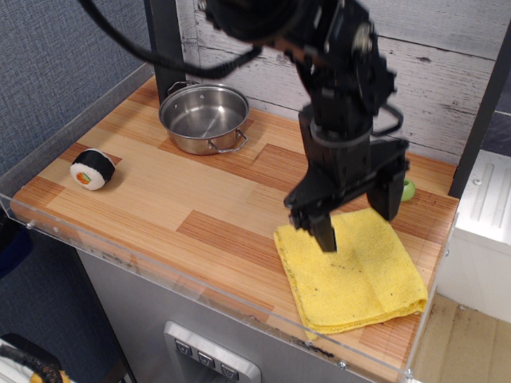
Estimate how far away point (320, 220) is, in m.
0.349
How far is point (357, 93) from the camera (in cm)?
29.3
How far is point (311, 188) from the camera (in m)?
0.349
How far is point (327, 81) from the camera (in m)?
0.299
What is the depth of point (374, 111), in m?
0.303
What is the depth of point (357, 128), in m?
0.309
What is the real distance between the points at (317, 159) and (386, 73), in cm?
8.2
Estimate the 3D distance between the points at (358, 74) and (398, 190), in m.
0.130
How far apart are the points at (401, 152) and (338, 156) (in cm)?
6.4
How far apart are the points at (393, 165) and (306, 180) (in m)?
0.068
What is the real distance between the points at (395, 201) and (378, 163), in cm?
4.5
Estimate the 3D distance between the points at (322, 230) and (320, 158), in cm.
5.4
